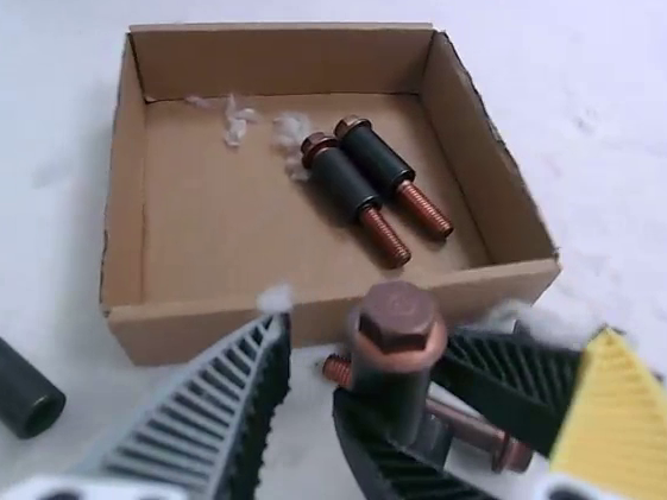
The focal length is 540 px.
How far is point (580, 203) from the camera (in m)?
0.263
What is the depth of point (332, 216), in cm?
25.1
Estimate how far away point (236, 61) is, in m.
0.284
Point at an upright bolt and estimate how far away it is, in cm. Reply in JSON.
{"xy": [398, 328], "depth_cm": 10.4}
